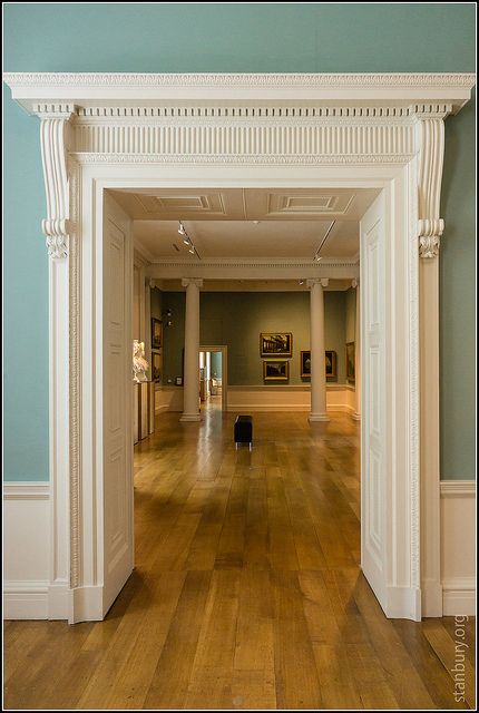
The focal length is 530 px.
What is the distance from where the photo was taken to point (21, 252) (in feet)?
12.2

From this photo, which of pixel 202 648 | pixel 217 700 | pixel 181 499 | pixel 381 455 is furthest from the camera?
pixel 181 499

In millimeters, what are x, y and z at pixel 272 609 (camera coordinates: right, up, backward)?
(236, -1821, -3785)

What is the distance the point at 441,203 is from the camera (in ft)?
12.3

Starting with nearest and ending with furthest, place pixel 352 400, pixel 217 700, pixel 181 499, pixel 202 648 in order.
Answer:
pixel 217 700 → pixel 202 648 → pixel 181 499 → pixel 352 400

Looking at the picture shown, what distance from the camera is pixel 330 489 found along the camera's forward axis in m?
7.27

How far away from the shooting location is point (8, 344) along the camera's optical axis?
12.3ft

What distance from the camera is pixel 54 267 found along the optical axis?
3.63m

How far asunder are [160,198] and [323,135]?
4.22 feet

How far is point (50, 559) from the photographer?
3.65 m

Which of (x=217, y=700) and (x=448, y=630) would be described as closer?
(x=217, y=700)

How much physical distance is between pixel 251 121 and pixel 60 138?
4.26 feet

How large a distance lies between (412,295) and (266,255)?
10.2 m

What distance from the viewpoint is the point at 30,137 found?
12.2 feet

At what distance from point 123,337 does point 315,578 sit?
254 centimetres

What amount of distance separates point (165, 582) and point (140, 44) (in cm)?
406

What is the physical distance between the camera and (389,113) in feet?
11.9

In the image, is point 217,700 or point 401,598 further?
point 401,598

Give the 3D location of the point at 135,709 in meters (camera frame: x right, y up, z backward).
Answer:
(-0.53, -1.79, -2.67)

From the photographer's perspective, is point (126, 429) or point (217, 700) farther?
point (126, 429)

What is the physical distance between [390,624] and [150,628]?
63.2 inches

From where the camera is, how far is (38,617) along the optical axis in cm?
367

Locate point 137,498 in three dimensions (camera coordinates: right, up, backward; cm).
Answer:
(-132, -185, -684)
